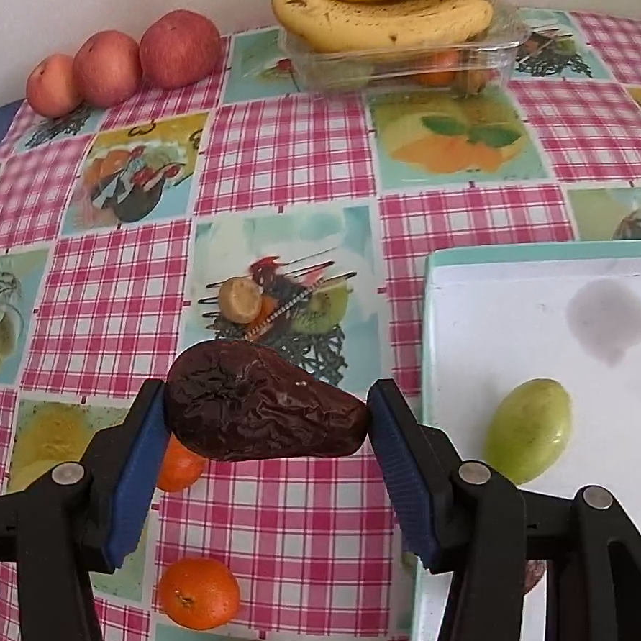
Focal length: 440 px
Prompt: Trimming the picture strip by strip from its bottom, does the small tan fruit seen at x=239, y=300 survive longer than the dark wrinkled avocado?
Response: yes

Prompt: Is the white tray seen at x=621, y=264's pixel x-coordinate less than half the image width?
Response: no

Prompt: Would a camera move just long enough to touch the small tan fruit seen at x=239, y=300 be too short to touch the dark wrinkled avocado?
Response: no

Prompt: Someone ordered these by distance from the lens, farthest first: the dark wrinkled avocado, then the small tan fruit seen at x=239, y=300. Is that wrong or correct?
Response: wrong

